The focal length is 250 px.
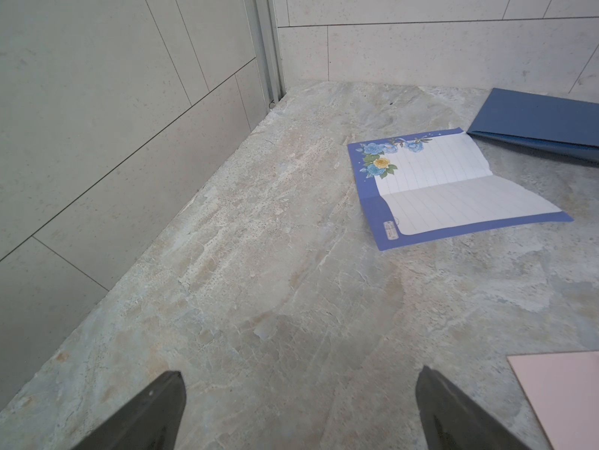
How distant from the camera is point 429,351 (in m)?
0.15

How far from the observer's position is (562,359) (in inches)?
5.50

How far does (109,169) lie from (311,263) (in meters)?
0.21

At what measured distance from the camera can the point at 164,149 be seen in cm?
29.2

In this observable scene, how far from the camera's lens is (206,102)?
0.33 metres

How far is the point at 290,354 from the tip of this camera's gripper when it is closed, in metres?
0.07

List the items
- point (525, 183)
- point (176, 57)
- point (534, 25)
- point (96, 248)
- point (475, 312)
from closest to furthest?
point (475, 312)
point (525, 183)
point (96, 248)
point (176, 57)
point (534, 25)

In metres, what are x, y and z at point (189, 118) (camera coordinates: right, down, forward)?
(-0.134, -0.121, 0.313)

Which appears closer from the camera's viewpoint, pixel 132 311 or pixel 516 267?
pixel 516 267

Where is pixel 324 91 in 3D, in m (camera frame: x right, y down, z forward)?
(0.040, -0.200, 0.413)

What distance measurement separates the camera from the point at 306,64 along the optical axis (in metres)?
0.44

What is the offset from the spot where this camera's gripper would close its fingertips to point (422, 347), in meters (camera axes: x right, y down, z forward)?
(0.077, 0.017, 0.061)

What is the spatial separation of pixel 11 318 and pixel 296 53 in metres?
0.47

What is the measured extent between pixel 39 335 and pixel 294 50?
48.1 centimetres

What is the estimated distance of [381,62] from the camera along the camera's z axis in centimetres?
39.6

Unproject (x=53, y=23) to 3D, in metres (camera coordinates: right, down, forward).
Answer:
(-0.182, -0.140, 0.194)

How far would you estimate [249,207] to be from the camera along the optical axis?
0.842 feet

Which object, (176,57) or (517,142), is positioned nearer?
(517,142)

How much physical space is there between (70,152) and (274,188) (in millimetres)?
177

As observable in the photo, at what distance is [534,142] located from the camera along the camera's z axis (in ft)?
0.83

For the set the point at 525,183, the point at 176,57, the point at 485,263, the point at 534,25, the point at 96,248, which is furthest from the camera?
the point at 534,25

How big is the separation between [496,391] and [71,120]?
0.35 meters

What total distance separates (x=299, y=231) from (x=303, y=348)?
9.4 cm

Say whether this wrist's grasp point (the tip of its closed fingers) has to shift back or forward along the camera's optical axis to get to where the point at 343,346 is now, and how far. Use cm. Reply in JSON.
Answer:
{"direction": "forward", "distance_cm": 6.8}

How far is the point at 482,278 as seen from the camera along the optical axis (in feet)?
0.58

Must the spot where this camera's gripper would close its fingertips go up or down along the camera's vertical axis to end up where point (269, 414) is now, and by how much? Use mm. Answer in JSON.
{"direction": "down", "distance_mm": 49}
